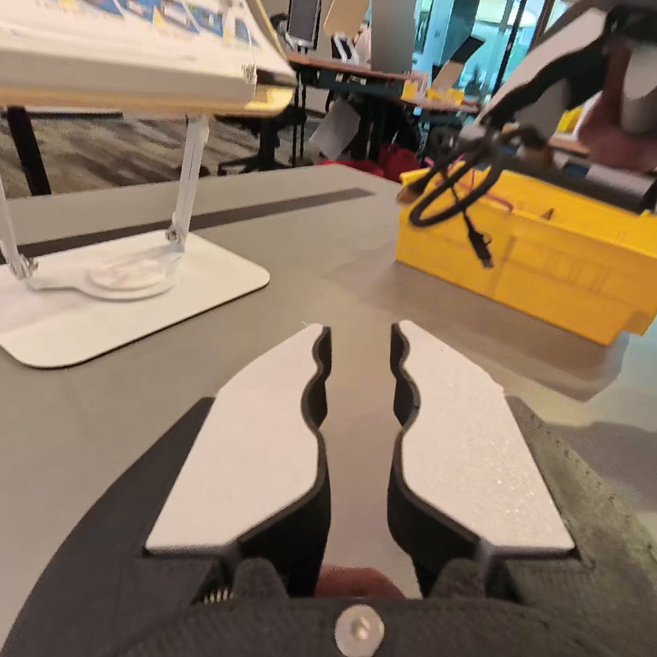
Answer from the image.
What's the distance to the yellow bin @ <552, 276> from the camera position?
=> About 15 inches.
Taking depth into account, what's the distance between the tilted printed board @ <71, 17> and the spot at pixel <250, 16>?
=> About 6 inches.
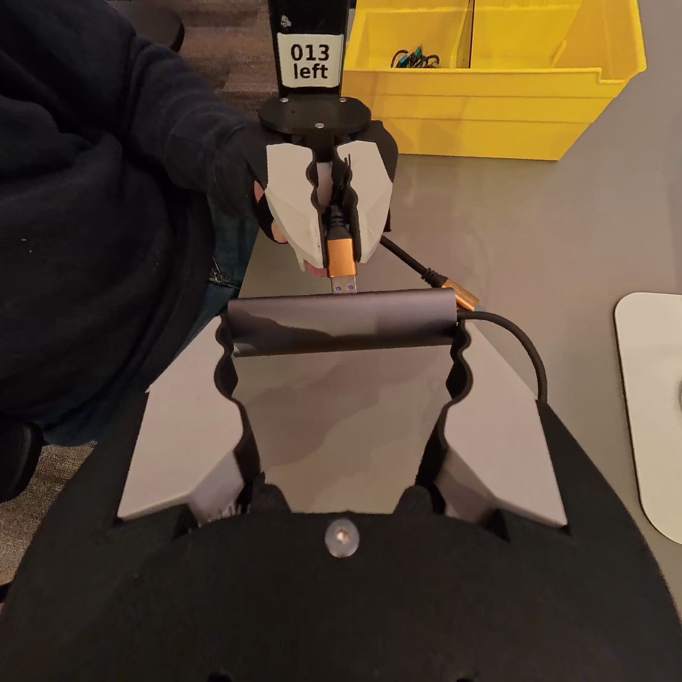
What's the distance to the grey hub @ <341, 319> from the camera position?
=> About 5 inches.
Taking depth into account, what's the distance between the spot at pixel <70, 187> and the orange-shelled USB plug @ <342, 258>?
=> About 11 inches.
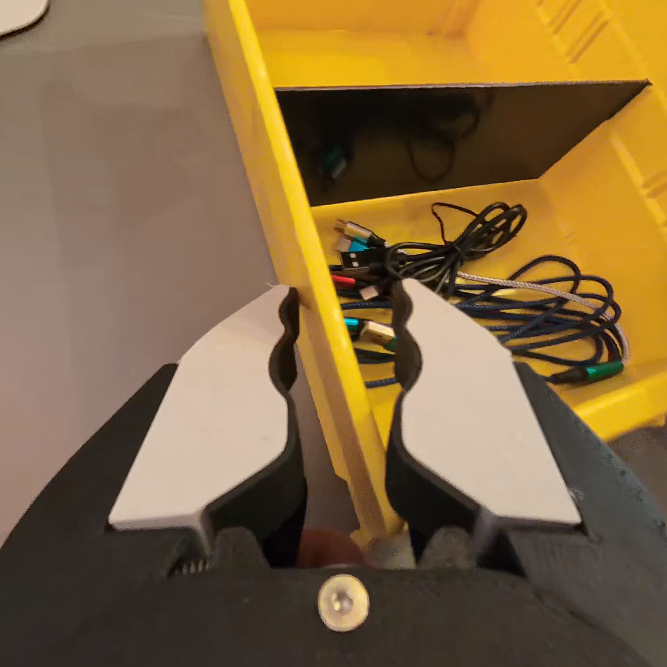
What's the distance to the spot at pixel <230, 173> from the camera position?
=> About 9 inches.
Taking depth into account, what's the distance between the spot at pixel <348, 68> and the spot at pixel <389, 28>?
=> About 2 inches.
